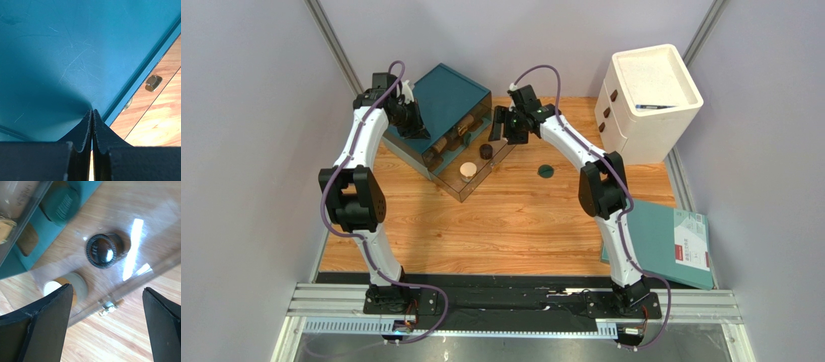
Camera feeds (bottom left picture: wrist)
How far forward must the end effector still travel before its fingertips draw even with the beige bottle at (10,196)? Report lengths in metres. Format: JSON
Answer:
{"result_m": 0.066}
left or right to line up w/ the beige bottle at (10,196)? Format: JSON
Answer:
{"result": "left"}
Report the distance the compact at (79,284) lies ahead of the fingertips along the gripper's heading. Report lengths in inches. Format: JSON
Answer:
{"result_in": 2.7}
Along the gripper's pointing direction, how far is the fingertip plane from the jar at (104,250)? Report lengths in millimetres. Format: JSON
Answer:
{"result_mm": 72}
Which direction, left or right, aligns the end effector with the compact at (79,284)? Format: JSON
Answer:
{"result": "left"}
